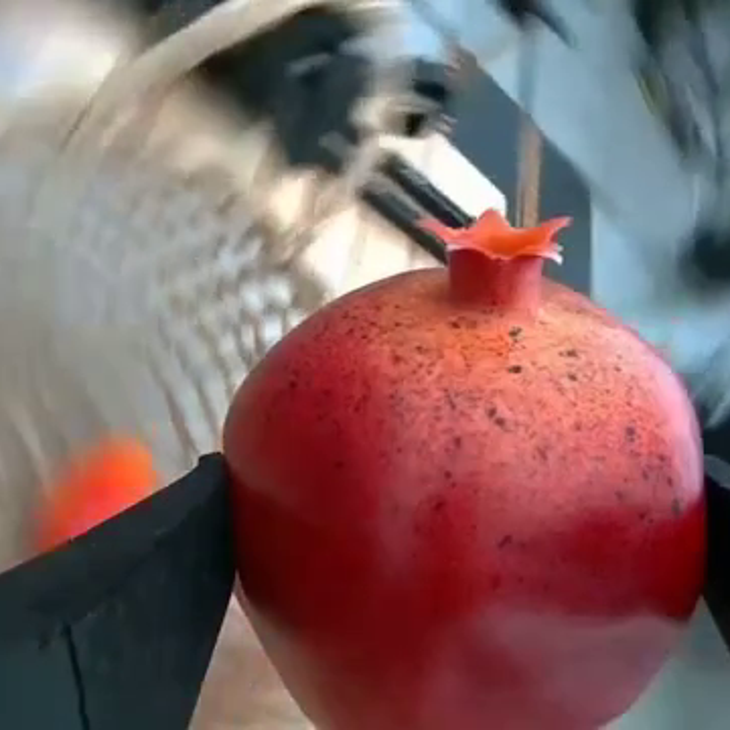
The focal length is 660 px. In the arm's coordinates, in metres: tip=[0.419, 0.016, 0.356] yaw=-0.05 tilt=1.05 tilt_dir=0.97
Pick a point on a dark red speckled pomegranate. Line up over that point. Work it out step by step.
Dark red speckled pomegranate: pixel (465, 505)
Where the gripper would land: (472, 480)
Error right in the image: about -0.021 m
Error up in the image: about -0.012 m
Image right, in the arm's axes = (cos(yaw), sin(yaw)) = (cos(-0.05), sin(-0.05)) = (0.999, -0.050)
Image up, in the arm's axes = (-sin(yaw), cos(yaw)) = (0.050, 0.999)
Move = error right * image right + error up * image up = -0.021 * (0.999, -0.050) + (-0.012) * (0.050, 0.999) = (-0.022, -0.011) m
Goal = tip + move = (0.419, 0.016) + (-0.022, -0.011) = (0.397, 0.005) m
Length of the move = sqrt((-0.022)^2 + (-0.011)^2) = 0.025 m
Lined up to begin with (within 0.02 m)? 0.025 >= 0.02, so no
